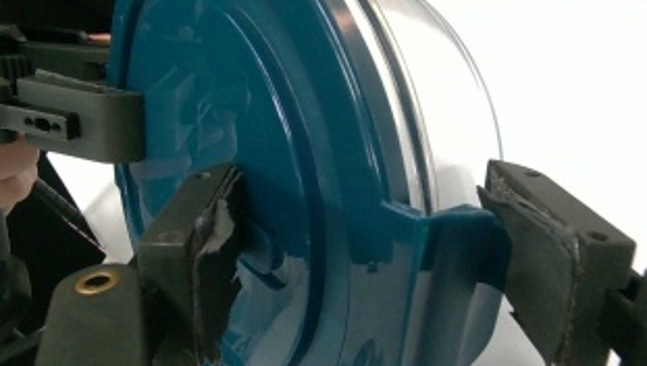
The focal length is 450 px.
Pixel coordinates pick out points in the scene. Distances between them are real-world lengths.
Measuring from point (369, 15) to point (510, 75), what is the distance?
0.445 feet

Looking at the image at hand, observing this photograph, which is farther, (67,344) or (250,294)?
(250,294)

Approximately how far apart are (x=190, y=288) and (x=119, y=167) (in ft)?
0.40

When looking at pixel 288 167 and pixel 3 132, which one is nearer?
pixel 288 167

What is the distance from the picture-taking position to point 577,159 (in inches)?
6.41

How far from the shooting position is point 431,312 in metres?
0.07

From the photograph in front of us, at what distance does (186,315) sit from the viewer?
2.69 inches

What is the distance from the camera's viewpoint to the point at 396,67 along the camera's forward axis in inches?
2.99

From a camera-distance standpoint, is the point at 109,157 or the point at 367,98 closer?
the point at 367,98

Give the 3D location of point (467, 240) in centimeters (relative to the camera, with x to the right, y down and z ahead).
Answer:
(2.2, 0.9, 7.0)

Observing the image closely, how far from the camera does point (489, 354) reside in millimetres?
156

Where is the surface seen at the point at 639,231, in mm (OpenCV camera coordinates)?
(100, 15, 143)

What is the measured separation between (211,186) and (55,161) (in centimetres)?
43.4

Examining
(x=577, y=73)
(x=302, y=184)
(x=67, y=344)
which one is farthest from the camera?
(x=577, y=73)

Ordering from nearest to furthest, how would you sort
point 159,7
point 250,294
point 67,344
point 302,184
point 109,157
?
1. point 67,344
2. point 302,184
3. point 250,294
4. point 159,7
5. point 109,157

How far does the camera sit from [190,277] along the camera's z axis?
0.223ft

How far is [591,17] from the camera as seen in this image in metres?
0.18

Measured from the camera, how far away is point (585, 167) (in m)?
0.16

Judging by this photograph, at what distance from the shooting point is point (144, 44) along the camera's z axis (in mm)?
136

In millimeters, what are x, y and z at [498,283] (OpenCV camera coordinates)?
(32, 19, 84)

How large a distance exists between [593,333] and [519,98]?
0.14 metres

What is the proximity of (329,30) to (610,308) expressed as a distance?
60mm
